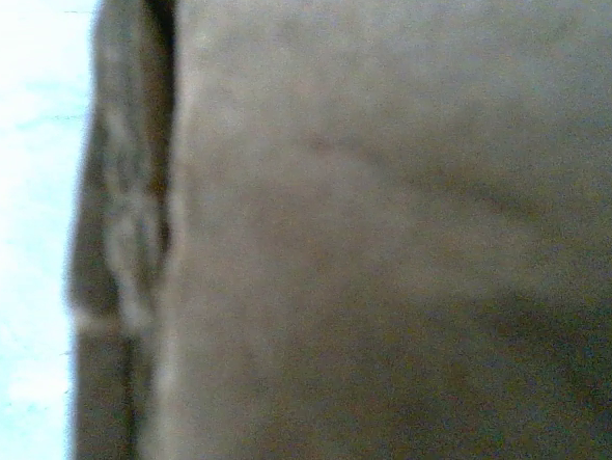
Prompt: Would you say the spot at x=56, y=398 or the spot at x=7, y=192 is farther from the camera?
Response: the spot at x=56, y=398

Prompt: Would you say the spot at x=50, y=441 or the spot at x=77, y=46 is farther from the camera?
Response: the spot at x=50, y=441

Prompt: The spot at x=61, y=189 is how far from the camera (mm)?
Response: 188 millimetres

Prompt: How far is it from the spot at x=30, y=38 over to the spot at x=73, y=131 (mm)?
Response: 41 millimetres

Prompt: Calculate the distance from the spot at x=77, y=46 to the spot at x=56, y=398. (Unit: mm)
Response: 176 millimetres

